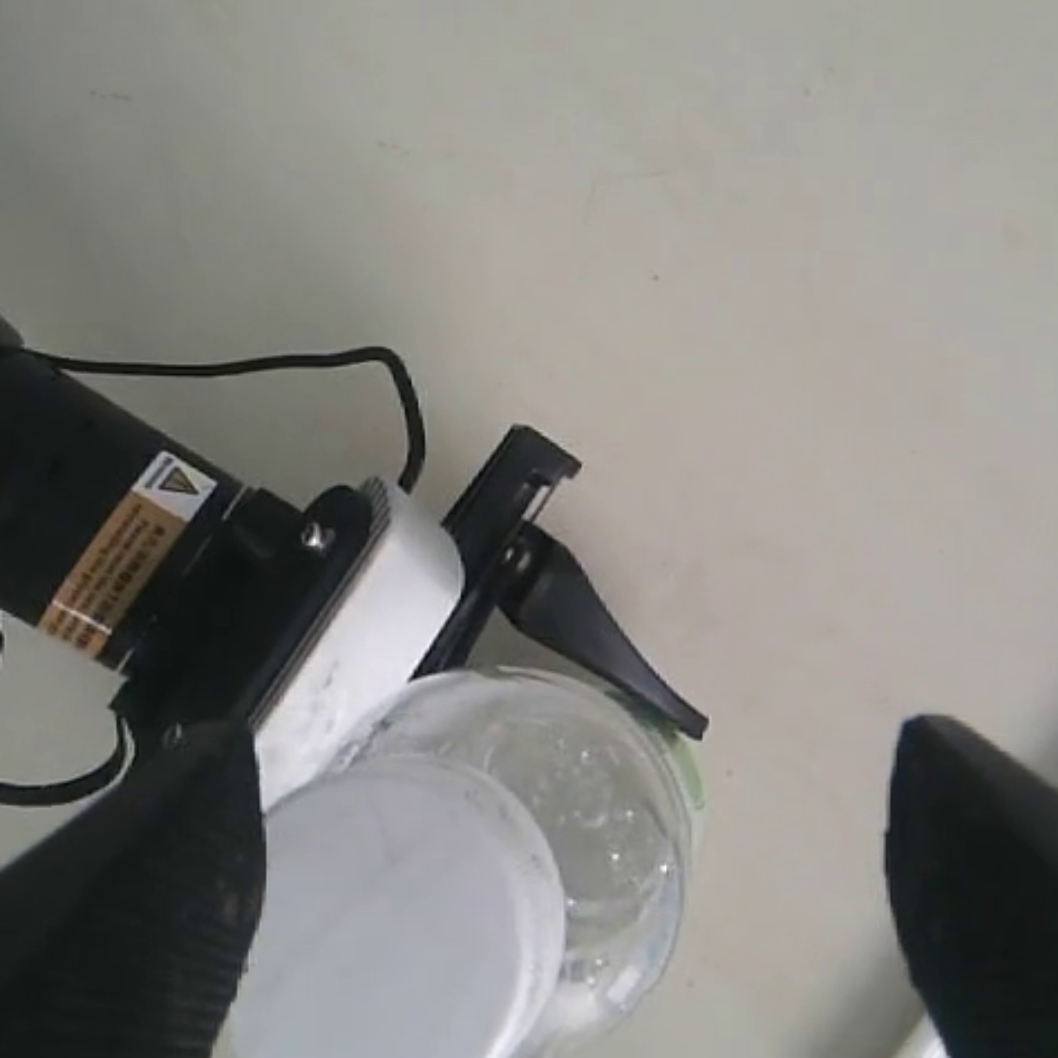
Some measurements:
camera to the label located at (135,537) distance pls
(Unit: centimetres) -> Roughly 26.3 cm
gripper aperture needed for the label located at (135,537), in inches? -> Roughly 0.6 in
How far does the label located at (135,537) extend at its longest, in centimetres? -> Roughly 5.2 cm
